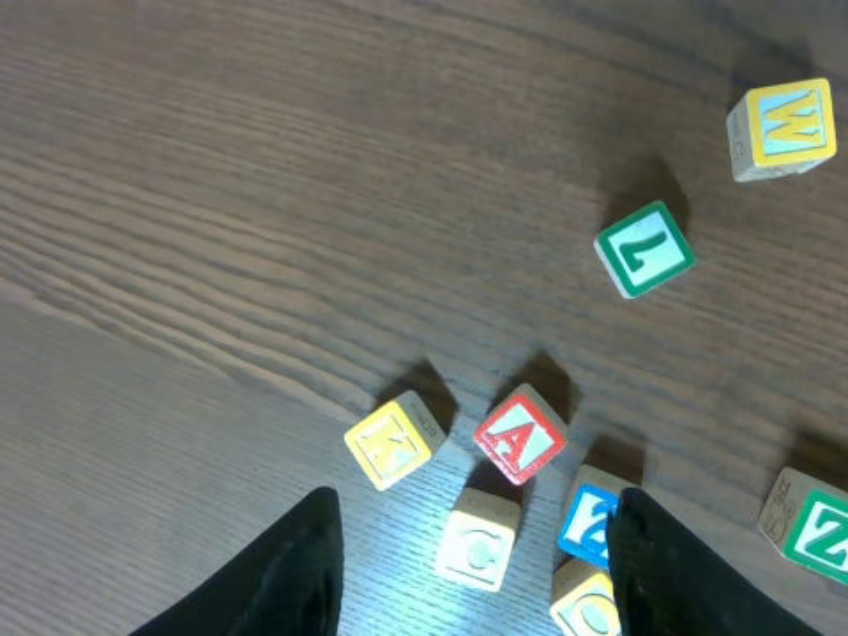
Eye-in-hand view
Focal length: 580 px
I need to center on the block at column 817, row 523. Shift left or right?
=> right
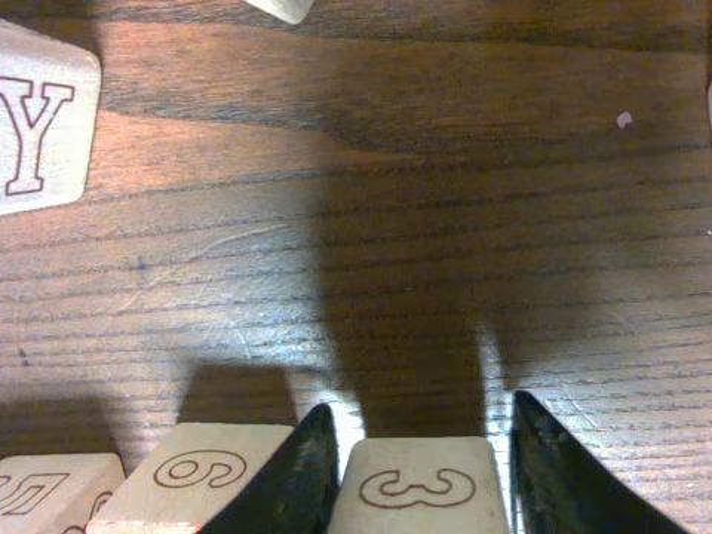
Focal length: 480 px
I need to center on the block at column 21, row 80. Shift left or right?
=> left
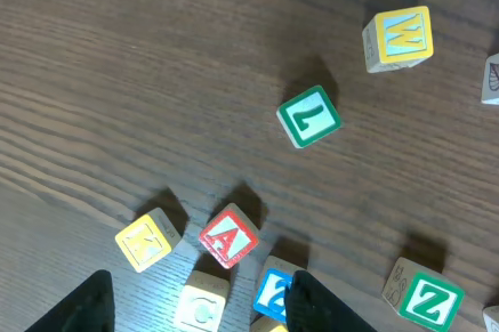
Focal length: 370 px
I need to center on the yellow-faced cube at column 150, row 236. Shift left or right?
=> left
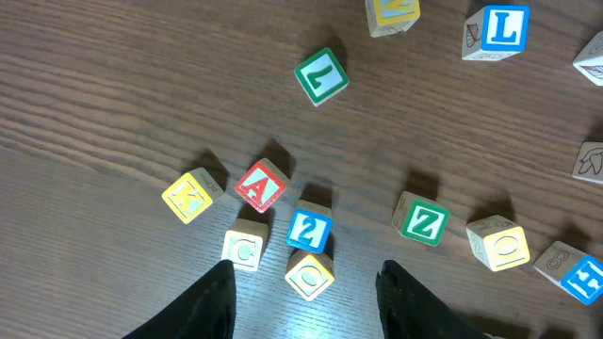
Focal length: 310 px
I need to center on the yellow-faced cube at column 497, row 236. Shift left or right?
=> right
